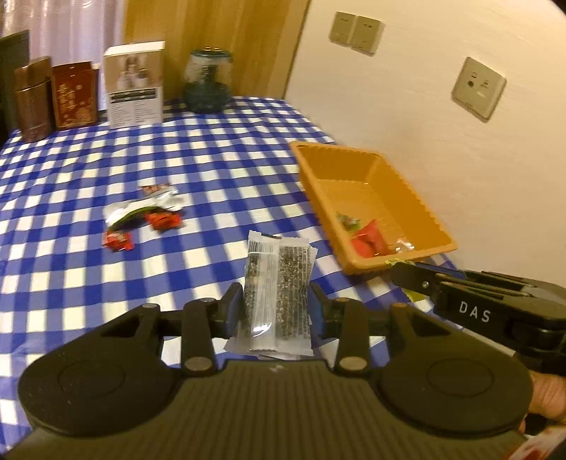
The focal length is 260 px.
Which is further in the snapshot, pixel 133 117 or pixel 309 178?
pixel 133 117

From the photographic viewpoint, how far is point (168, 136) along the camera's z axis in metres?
0.513

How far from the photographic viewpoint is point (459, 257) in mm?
399

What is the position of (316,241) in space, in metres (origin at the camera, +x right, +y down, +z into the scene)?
(0.059, 0.027, 0.382)

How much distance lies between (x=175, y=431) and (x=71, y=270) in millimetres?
324

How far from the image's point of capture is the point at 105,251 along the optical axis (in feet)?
0.957

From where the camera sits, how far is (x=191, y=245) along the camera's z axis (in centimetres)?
33.3

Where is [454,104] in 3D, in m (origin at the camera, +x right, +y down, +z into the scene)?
(0.316, -0.210, 0.352)

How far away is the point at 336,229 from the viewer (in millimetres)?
314

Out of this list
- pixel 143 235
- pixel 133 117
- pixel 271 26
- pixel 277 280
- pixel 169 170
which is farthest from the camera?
pixel 271 26

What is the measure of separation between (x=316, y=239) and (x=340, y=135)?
0.364 m

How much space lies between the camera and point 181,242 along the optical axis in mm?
332

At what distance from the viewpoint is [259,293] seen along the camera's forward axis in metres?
0.146

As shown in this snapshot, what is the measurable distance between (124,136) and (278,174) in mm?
350

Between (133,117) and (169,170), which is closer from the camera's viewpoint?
(169,170)

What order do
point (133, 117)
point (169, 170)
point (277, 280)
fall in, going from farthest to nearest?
point (133, 117) > point (169, 170) > point (277, 280)

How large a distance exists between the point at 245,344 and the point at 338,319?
0.196 feet

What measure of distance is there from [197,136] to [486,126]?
22.16 inches

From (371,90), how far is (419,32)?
183 millimetres

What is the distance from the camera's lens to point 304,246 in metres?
0.170

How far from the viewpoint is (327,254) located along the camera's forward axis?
367 millimetres

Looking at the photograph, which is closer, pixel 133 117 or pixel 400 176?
pixel 400 176

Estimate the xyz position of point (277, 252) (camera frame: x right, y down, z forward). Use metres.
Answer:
(0.002, 0.018, 0.165)
